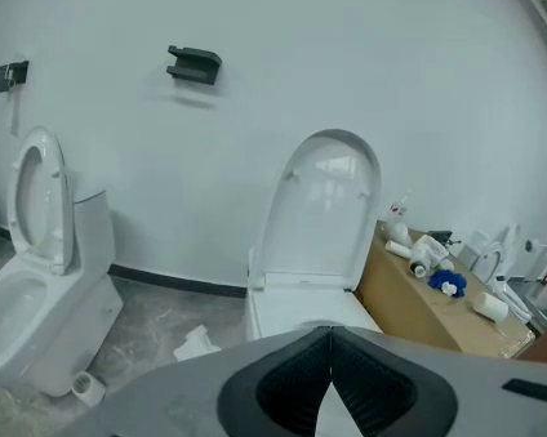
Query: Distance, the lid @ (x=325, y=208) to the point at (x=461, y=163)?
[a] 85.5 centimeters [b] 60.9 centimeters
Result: a
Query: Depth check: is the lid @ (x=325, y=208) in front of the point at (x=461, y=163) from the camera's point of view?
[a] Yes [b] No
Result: a
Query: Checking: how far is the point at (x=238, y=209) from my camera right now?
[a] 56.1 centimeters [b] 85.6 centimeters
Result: b
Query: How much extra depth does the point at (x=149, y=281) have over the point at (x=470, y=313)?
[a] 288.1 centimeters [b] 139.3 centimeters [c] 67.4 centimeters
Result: c
